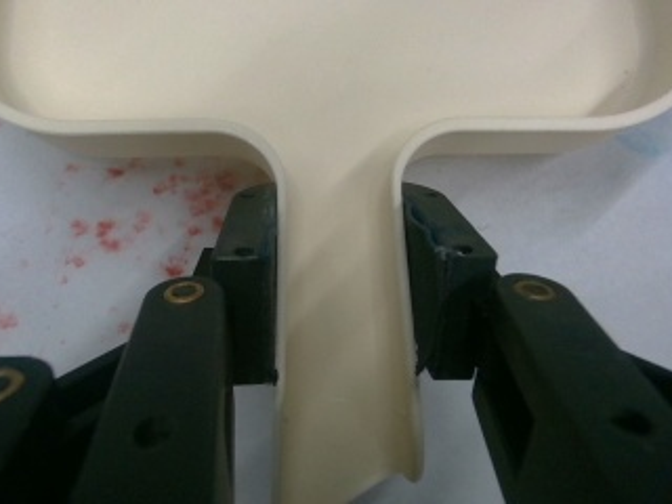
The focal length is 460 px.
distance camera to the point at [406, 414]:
0.088 m.
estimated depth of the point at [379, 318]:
0.097 m.
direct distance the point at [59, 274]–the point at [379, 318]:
0.083 m.
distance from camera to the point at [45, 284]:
0.113 m.
